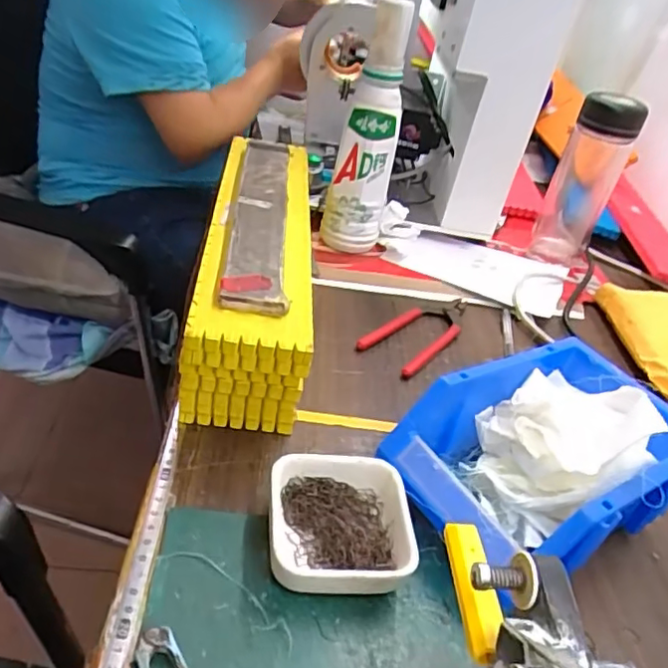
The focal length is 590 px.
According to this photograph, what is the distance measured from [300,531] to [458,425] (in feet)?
0.433

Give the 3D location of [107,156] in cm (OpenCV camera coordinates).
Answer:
(-30.9, -24.1, 79.8)

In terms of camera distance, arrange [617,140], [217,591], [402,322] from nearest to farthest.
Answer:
[217,591] → [402,322] → [617,140]

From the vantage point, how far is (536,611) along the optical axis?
20.7 cm

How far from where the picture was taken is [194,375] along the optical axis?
384mm

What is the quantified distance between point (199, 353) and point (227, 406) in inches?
2.09

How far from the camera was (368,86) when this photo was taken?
0.576 m

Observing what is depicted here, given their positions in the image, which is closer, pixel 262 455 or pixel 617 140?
pixel 262 455

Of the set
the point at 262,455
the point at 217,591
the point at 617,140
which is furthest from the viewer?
the point at 617,140

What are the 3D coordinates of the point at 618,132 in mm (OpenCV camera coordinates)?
(302, -213, 633)

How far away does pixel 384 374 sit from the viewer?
50.3cm

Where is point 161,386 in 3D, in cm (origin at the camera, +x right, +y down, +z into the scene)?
(-23.3, 7.1, 79.4)

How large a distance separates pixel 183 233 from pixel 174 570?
0.577m

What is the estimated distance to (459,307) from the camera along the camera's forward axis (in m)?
0.606

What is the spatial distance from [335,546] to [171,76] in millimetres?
595

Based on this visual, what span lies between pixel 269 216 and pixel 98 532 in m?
0.808

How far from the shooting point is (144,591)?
12.26 inches

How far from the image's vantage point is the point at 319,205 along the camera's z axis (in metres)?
0.694

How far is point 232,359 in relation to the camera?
1.232ft

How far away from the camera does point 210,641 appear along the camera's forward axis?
296 mm

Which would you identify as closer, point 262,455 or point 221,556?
point 221,556

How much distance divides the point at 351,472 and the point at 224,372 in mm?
104

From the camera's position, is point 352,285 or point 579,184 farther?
point 579,184
